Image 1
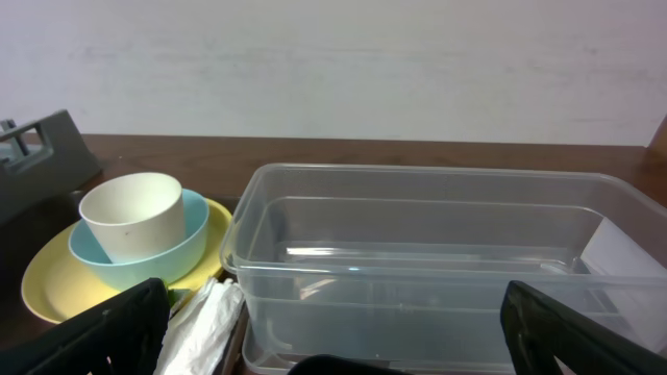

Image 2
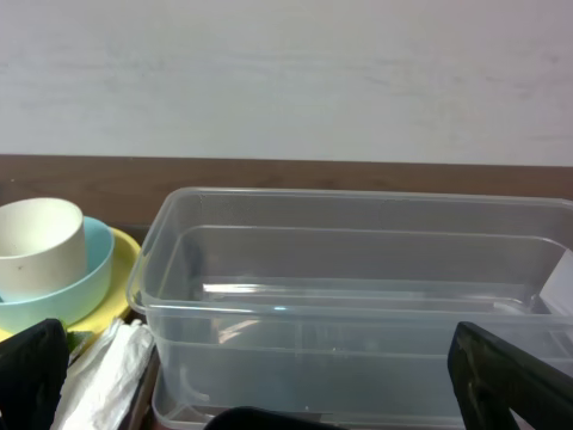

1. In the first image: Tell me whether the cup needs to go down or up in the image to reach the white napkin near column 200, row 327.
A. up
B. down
B
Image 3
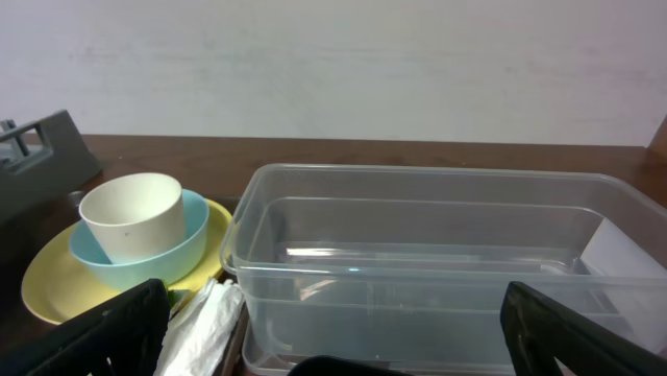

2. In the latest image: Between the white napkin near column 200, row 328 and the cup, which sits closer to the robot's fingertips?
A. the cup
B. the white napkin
B
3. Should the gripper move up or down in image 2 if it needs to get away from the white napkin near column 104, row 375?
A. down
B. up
B
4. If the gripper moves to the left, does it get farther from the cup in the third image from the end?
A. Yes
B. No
B
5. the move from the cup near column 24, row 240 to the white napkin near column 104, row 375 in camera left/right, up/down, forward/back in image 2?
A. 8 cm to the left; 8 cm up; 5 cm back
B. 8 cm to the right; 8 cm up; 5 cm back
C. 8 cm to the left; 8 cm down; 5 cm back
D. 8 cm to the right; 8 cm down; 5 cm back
D
